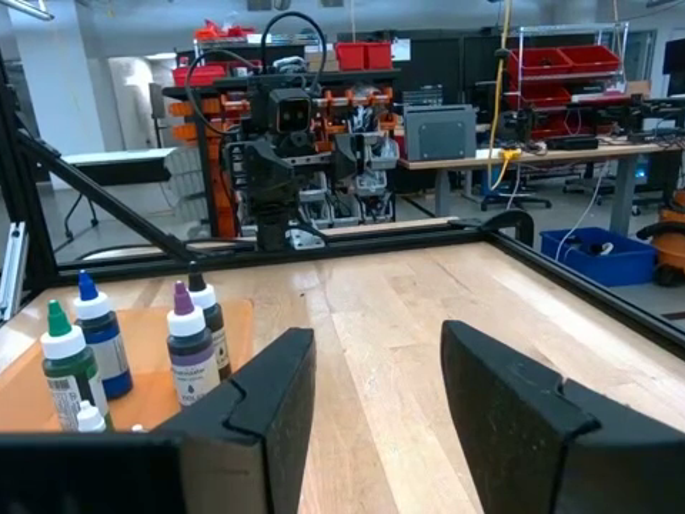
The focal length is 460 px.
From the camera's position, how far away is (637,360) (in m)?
0.423

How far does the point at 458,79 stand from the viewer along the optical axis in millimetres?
3637

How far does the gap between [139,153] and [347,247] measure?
350.4 cm

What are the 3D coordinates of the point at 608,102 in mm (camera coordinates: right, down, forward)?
(2030, -1180, 3516)

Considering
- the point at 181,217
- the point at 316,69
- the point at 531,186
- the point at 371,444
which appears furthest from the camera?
the point at 531,186

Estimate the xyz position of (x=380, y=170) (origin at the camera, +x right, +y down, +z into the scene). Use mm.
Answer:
(181, -415, 2224)

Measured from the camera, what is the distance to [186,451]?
35 millimetres

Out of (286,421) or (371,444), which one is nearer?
(286,421)

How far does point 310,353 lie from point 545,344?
16.96 inches

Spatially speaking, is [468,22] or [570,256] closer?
[570,256]

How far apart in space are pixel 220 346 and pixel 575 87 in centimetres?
423.0

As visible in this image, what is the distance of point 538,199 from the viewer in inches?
152.30

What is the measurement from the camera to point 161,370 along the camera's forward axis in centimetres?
44.0

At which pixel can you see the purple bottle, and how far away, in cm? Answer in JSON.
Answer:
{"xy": [187, 350], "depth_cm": 35.8}

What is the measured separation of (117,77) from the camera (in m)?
4.327

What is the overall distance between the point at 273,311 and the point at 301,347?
494 millimetres

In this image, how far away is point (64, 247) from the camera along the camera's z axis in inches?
128.48

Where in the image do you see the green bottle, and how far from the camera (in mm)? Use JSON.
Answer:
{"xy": [59, 374], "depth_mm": 294}

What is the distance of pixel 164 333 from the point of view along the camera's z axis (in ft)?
1.416
